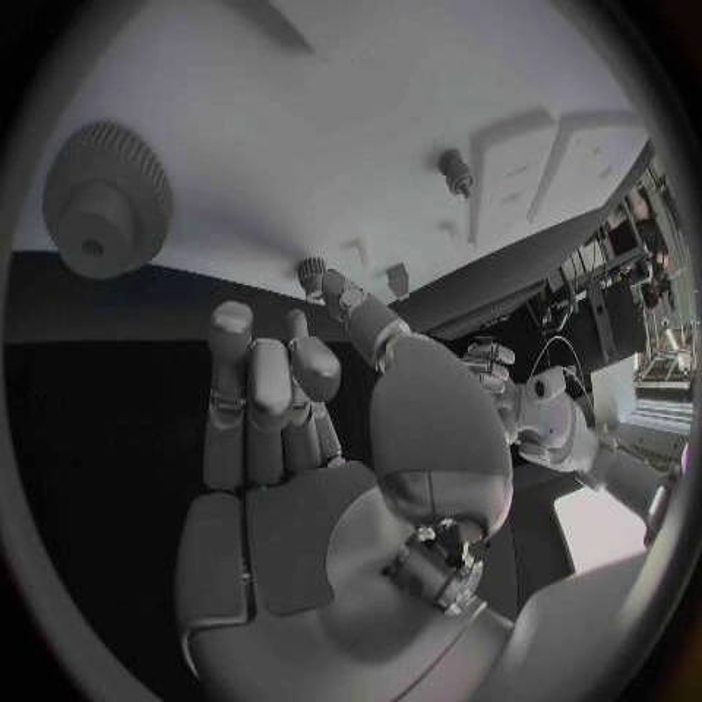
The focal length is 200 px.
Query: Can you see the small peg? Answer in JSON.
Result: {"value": true}
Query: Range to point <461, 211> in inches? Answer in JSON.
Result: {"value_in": 4.6}
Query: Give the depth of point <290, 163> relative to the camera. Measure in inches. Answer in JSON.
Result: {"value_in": 2.6}
